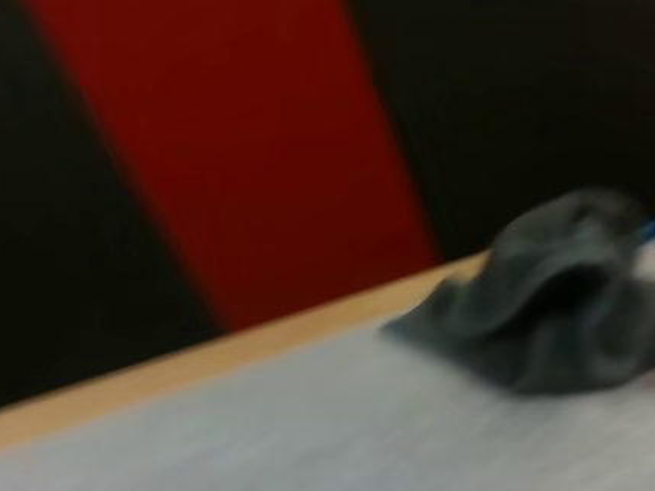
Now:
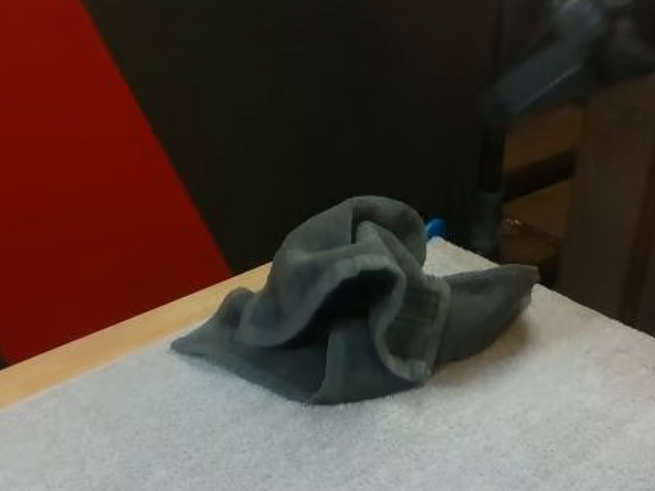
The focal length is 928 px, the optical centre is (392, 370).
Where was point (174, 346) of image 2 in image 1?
[384, 329]
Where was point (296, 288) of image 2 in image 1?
[508, 279]
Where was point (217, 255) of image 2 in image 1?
[433, 242]
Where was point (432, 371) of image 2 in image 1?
[638, 371]
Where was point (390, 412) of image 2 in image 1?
[590, 408]
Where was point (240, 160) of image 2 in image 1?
[462, 154]
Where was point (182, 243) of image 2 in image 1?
[399, 230]
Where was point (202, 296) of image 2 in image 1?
[415, 281]
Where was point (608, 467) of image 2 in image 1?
out of view
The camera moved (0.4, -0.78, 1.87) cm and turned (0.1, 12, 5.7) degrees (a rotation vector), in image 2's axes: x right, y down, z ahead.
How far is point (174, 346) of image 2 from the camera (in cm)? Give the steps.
In image 1: (384, 329)
Lens distortion: small
With the camera's turn undone = (384, 329) rotated by (-0.1, -12, -5.7) degrees = (183, 341)
Shift in x = 183 - 174 = 9 px, too small to triangulate
Depth ≈ 70.2 cm
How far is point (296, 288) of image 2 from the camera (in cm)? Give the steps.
In image 1: (508, 279)
Lens distortion: small
With the camera's turn undone = (508, 279) rotated by (-0.1, -12, -5.7) degrees = (304, 280)
Shift in x = 304 - 296 = 8 px, too small to triangulate
Depth ≈ 70.2 cm
